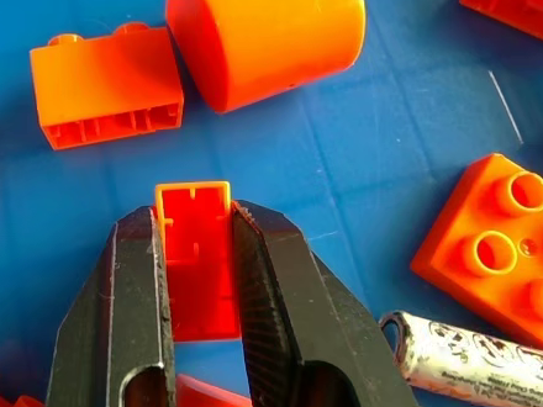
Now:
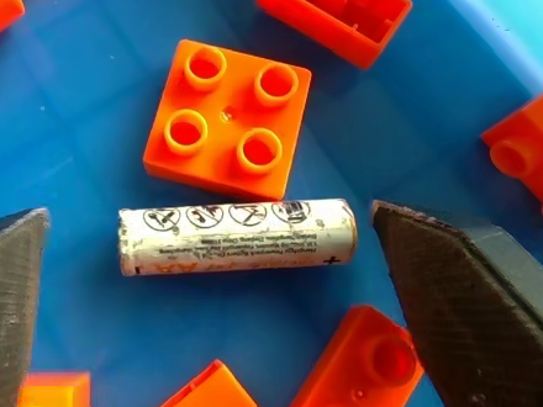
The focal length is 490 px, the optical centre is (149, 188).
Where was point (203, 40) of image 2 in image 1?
[505, 151]
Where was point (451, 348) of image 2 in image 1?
on the gripper
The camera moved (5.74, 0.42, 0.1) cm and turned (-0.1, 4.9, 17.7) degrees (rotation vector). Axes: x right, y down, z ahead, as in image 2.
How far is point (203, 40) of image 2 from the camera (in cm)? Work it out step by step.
In image 1: (505, 151)
Lens distortion: small
Corrected for the turn = (505, 151) rotated by (0.1, -4.9, -17.7) degrees = (419, 58)
Disparity in x = 419 − 203 = 216 px
Pixels from centre = 419 − 149 = 270 px
Depth = (focal length × move right − pixels from centre × move ahead) / disparity = (490 × 5.74 − 270 × 0.1) / 216 = (2812.6 − 27) / 216 = 2785.6 / 216 = 12.9 cm
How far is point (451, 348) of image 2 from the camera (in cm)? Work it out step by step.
In image 1: it moves with the camera, so can't triangulate
Estimated depth ≈ 7.3 cm
